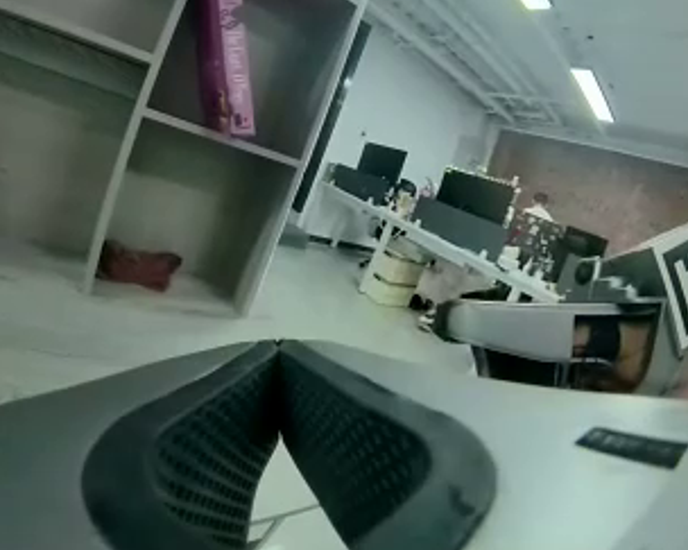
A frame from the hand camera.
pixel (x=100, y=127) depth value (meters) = 0.408
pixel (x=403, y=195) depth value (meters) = 3.386
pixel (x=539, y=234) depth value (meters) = 2.448
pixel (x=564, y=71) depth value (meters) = 3.106
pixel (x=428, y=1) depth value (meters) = 2.460
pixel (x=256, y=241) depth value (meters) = 0.582
